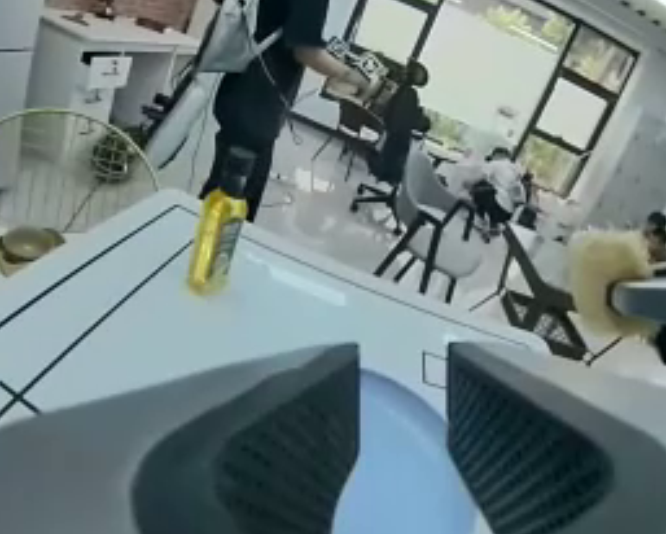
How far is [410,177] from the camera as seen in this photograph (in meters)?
1.75

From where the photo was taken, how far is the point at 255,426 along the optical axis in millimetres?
86

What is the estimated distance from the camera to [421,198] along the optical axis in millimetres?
1776

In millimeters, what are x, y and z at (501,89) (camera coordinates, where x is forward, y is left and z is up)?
(3765, -1872, 1931)

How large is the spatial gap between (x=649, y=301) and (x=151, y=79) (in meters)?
2.98

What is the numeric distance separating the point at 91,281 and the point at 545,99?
14.895ft

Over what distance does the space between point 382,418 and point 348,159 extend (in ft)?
11.74

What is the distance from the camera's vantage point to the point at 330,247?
2.44 meters

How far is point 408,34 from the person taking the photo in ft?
12.15

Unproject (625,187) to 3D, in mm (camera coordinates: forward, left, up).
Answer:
(3622, -3291, 734)

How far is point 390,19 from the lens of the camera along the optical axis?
3.67m

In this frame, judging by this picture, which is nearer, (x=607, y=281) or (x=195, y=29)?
(x=607, y=281)

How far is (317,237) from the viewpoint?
249.9cm

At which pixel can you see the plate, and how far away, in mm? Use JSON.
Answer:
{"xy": [392, 496], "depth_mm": 400}

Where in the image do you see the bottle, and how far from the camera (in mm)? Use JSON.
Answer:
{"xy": [211, 239], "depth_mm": 507}

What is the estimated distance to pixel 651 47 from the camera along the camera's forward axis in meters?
3.05

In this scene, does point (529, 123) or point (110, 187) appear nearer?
point (110, 187)

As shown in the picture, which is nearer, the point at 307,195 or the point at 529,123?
the point at 307,195

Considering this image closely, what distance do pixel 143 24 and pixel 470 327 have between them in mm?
2872
